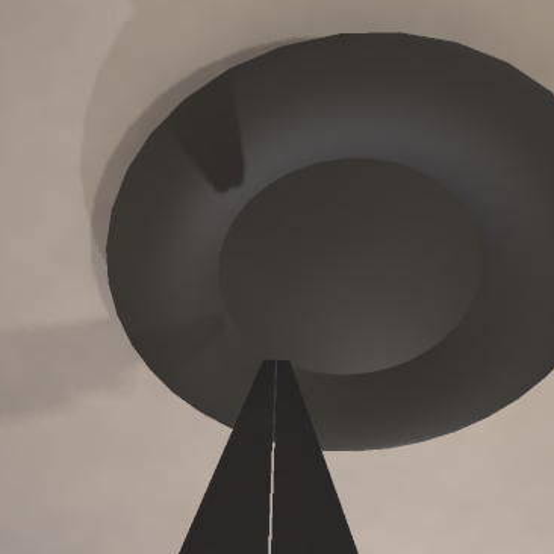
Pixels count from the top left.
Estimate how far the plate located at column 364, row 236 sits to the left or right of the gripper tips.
right by 30 mm

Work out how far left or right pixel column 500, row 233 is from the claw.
right by 75 mm

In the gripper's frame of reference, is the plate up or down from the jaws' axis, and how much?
up by 30 mm

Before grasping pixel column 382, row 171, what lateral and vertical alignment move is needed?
right by 33 mm / up by 54 mm

